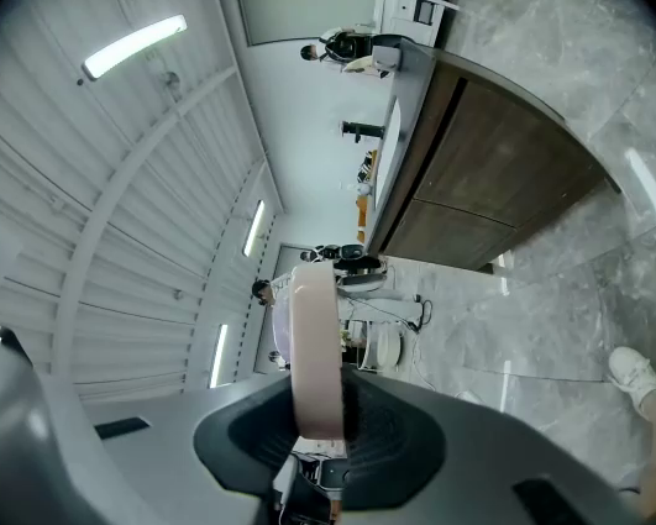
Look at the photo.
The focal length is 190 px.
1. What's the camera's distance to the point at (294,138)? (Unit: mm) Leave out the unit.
3343
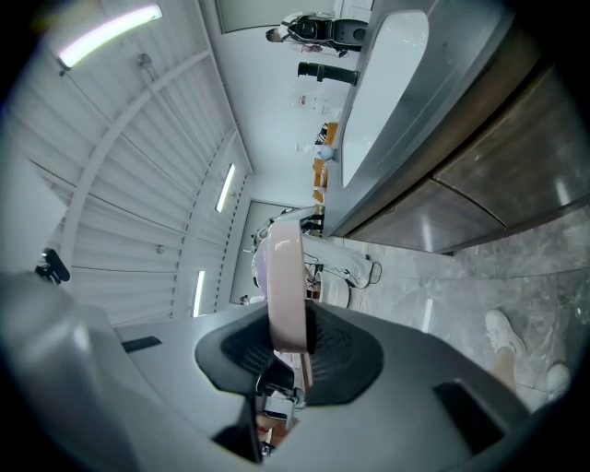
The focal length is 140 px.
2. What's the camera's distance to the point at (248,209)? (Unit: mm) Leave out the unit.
4588
